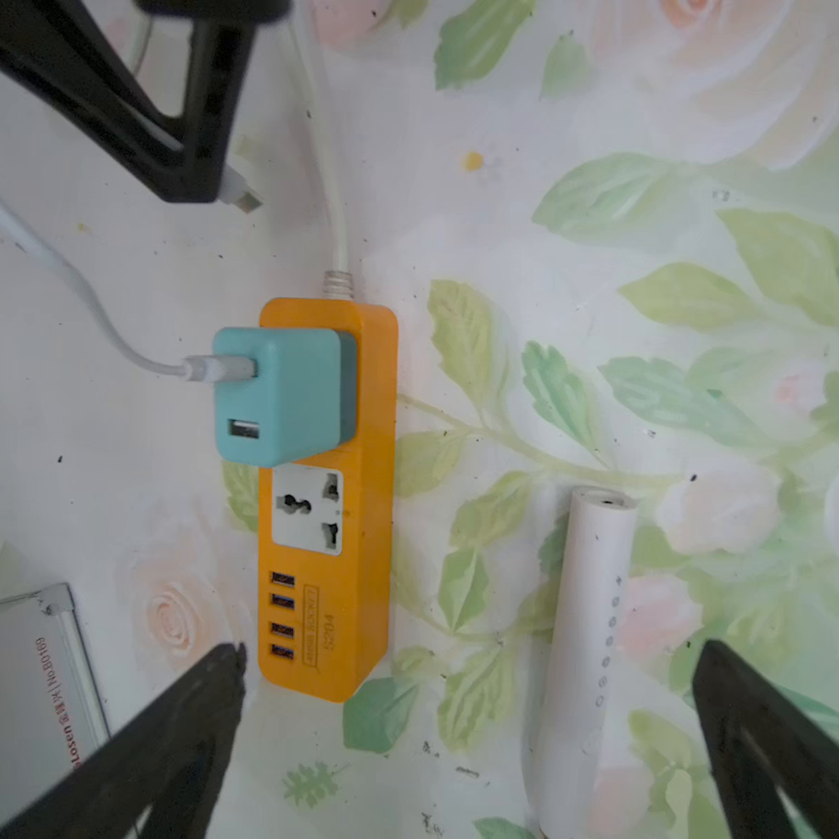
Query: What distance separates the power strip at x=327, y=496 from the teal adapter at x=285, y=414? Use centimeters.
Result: roughly 6.0 cm
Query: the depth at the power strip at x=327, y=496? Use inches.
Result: The depth is 7.8 in.
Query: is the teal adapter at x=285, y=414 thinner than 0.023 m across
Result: No
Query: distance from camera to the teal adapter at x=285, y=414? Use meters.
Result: 0.148 m.
